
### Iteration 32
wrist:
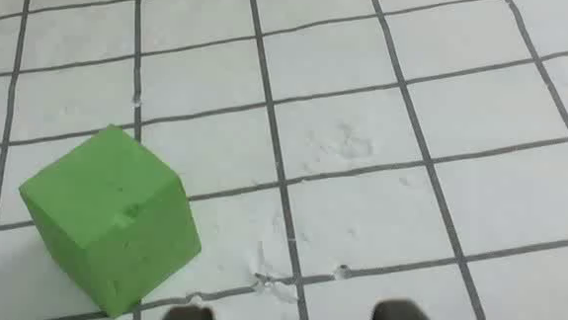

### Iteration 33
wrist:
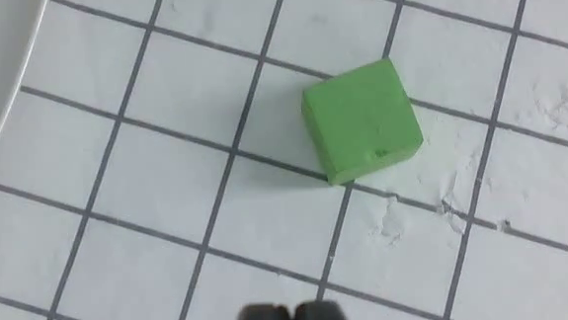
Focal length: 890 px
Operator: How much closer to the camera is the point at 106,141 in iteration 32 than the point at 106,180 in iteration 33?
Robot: 0.093m
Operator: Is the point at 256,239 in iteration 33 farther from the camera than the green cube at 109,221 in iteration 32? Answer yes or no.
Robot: yes
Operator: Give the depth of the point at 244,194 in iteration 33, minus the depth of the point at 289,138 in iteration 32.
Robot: 0.048m
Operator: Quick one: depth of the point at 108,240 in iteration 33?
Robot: 0.347m
